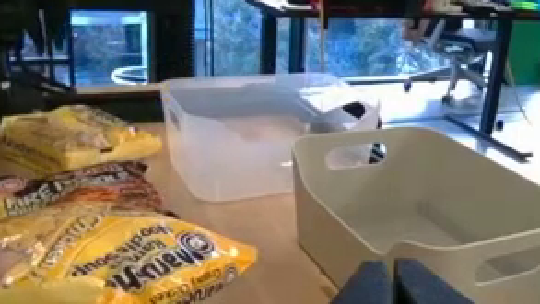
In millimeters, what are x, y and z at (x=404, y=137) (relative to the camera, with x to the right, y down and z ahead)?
(117, -13, 508)

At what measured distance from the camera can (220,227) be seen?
50.3cm

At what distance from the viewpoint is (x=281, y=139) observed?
2.300 feet

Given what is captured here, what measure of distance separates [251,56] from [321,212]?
3.197m

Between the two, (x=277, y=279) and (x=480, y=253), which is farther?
(x=277, y=279)

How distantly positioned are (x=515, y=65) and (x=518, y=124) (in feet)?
3.017

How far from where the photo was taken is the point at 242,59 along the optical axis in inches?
140.28

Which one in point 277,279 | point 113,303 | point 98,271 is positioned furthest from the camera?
point 277,279

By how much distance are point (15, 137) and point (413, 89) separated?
12.794 ft

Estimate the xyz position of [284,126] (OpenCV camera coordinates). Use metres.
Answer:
(0.021, -0.031, 0.747)

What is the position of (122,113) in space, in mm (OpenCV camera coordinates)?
(-176, -46, 753)

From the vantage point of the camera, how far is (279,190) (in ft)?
1.838

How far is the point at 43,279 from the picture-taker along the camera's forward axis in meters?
0.288

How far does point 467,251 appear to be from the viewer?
31.3cm

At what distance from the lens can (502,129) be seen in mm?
3706

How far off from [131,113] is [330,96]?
9.64 inches

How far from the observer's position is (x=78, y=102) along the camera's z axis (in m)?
0.771

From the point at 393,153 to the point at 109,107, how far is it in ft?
1.305

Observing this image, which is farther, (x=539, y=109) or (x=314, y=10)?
(x=539, y=109)

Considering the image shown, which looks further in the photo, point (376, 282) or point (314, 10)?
point (314, 10)

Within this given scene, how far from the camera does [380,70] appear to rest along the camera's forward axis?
160.40 inches

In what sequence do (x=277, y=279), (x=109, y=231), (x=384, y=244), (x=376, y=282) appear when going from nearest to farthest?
(x=376, y=282) → (x=109, y=231) → (x=277, y=279) → (x=384, y=244)

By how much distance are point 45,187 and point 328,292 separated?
23.7 centimetres
